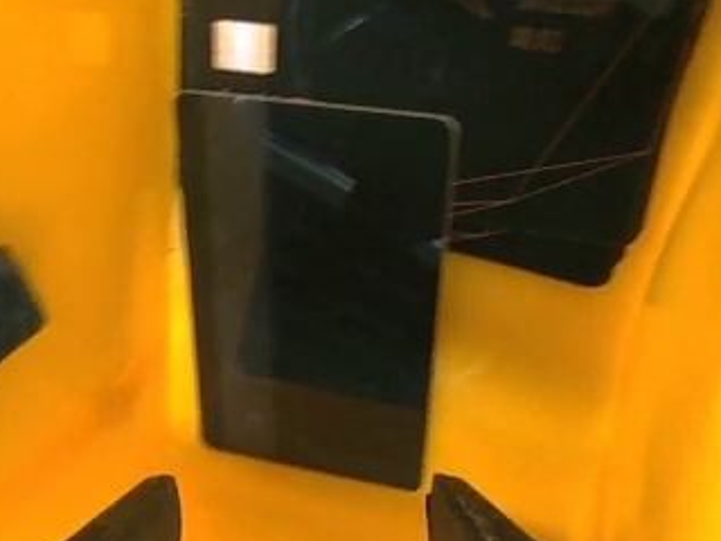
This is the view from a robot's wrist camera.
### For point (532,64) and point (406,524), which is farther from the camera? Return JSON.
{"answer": "point (406,524)"}

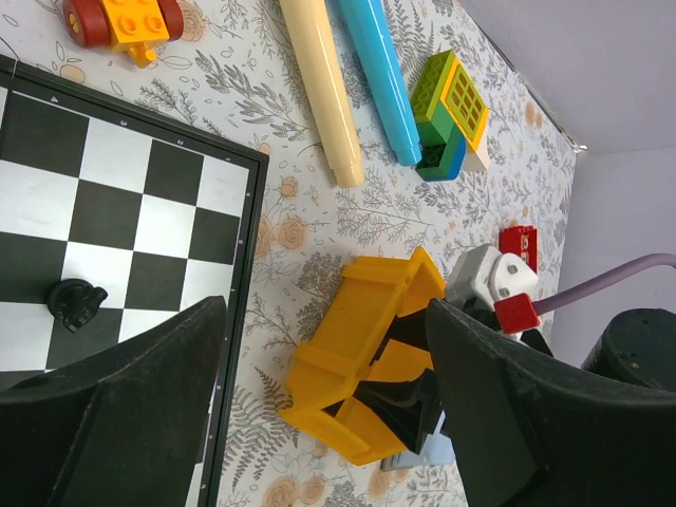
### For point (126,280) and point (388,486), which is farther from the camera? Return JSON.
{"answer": "point (388,486)"}

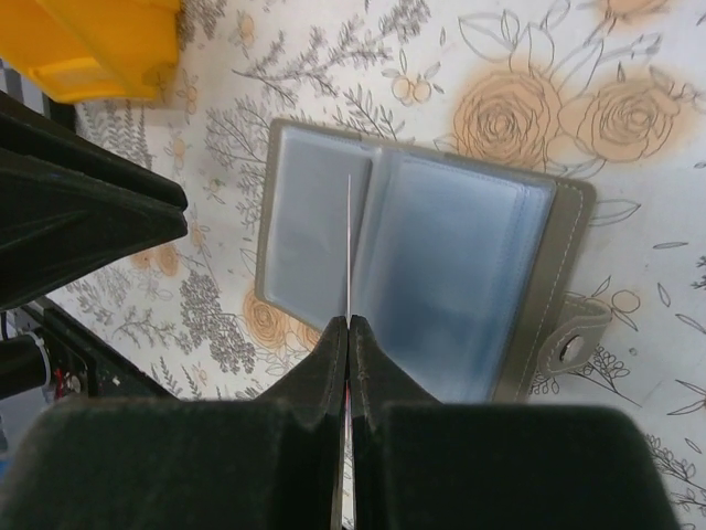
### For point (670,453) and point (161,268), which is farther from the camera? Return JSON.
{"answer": "point (161,268)"}

